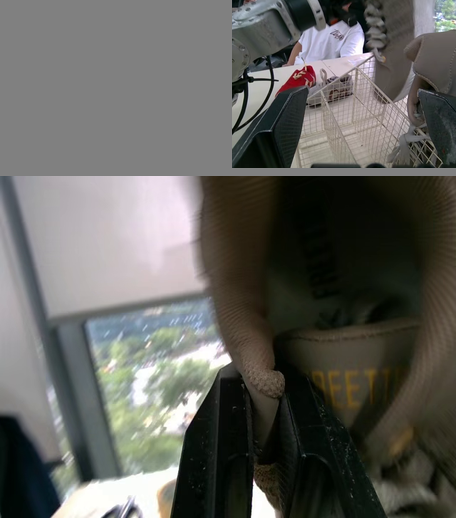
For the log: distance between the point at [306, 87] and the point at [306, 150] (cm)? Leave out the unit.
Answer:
31.0
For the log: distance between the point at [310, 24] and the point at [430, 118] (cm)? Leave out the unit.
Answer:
17.6
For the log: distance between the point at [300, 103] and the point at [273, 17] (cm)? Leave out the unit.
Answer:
13.8
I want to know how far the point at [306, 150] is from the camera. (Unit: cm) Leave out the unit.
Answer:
36.6
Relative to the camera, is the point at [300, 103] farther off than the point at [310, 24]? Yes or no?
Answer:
no
